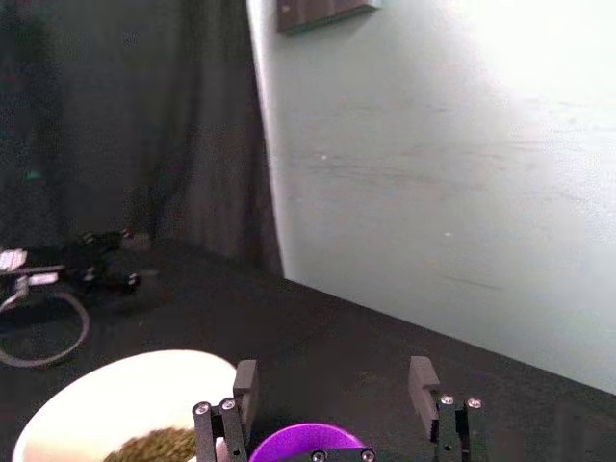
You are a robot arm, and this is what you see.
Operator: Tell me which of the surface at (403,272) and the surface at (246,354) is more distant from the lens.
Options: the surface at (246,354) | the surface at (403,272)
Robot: the surface at (403,272)
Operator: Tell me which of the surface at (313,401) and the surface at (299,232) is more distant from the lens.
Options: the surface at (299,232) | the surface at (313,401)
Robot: the surface at (299,232)
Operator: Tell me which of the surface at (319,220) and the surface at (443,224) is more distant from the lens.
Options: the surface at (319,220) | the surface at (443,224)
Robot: the surface at (319,220)
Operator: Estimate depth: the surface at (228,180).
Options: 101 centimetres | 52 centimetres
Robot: 101 centimetres
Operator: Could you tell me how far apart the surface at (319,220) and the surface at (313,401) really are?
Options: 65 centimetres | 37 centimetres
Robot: 65 centimetres
